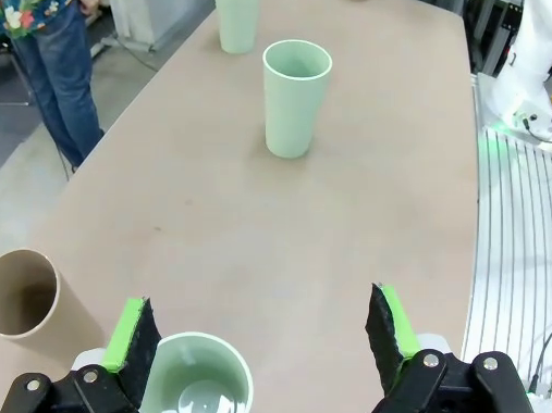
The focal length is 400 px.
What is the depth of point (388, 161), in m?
0.581
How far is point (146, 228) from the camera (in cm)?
52.5
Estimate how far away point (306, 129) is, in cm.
53.7
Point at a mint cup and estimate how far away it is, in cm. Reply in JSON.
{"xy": [296, 63], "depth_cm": 53.0}
